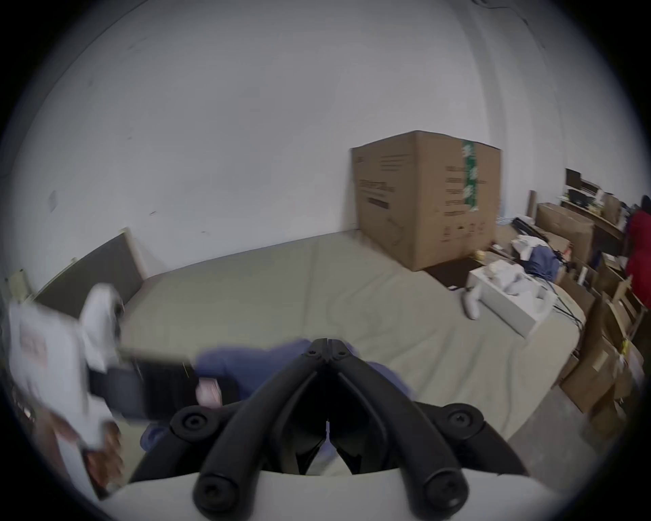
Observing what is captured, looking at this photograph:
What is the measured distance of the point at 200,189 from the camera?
88.9 cm

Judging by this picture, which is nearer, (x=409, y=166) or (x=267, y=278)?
(x=409, y=166)

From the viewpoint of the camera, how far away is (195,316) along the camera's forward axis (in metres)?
0.562

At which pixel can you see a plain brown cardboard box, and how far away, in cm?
[426, 200], 56.1 cm

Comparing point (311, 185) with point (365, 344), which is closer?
point (365, 344)

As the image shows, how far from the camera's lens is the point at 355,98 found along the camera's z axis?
860mm

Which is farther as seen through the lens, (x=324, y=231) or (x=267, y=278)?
(x=324, y=231)

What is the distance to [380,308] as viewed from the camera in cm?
52.2

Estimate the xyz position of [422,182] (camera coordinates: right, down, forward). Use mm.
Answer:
(311, -248, 533)

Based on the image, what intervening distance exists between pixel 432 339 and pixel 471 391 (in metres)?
0.162

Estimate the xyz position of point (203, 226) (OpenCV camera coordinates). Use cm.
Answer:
(-71.1, -20.4, 97.2)

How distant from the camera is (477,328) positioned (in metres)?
0.382

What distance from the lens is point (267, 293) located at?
0.653 m

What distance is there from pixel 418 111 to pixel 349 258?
1.130m

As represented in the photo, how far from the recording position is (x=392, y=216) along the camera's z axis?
75.5 cm

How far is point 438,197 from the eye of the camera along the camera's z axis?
0.564m

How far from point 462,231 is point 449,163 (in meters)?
0.280

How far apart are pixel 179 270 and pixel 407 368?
4.104 ft
